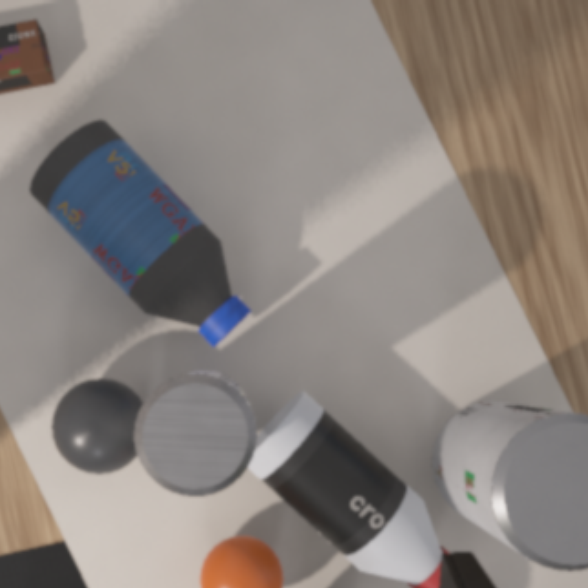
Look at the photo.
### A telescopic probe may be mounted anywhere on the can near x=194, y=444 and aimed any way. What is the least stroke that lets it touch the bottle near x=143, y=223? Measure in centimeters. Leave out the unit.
1.4

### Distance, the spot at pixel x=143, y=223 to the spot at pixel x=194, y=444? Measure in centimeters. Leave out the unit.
13.5

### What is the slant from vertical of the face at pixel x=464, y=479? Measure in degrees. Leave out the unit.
0

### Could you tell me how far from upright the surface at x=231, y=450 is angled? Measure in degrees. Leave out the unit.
90

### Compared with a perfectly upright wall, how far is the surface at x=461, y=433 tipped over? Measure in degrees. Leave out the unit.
0

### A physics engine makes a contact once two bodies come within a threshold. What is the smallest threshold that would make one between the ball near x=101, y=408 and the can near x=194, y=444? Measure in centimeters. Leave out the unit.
0.5

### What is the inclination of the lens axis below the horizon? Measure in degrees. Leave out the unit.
83

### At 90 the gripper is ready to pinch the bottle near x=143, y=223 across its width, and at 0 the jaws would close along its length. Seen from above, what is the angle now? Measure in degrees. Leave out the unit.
47

